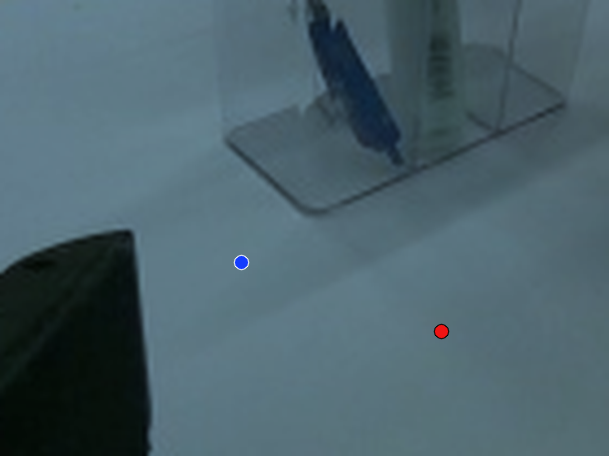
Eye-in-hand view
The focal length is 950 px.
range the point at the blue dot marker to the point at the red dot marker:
6.7 centimetres
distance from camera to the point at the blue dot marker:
29.8 centimetres
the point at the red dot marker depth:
27.4 centimetres
